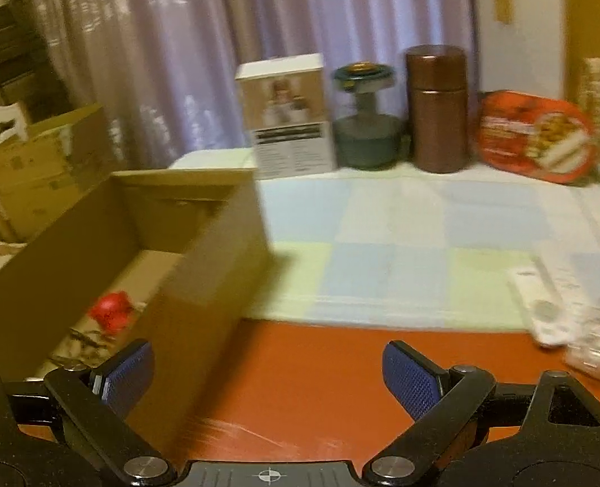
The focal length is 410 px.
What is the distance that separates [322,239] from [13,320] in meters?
0.391

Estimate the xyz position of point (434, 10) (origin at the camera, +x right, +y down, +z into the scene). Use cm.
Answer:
(49.6, -83.1, 130.0)

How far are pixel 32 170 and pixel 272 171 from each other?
89.3cm

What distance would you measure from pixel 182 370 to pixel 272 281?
0.185m

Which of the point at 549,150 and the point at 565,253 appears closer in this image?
the point at 565,253

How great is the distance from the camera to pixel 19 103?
4.382ft

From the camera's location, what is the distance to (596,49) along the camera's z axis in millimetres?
552

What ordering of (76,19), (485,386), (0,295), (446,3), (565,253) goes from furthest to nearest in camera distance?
(76,19) > (446,3) > (565,253) > (0,295) > (485,386)

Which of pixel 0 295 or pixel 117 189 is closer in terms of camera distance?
pixel 0 295

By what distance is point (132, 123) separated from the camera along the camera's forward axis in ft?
5.825

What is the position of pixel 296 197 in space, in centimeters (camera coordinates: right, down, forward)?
(-0.6, -7.1, 65.3)

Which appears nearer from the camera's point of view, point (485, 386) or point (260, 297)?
point (485, 386)

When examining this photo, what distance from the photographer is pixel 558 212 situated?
1.712ft

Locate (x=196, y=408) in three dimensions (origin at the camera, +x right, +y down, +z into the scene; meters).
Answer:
(-0.093, 0.152, 0.360)

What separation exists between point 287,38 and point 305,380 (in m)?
1.368

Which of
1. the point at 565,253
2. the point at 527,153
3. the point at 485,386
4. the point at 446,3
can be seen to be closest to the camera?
the point at 485,386

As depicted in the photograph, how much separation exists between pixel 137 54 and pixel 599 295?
1.775 m

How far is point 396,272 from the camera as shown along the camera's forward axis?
481 millimetres

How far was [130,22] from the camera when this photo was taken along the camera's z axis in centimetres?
148.3

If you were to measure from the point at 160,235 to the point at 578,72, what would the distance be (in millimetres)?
753

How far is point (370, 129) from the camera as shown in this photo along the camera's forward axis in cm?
65.1

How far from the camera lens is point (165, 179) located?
494mm

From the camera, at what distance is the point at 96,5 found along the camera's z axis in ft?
4.757
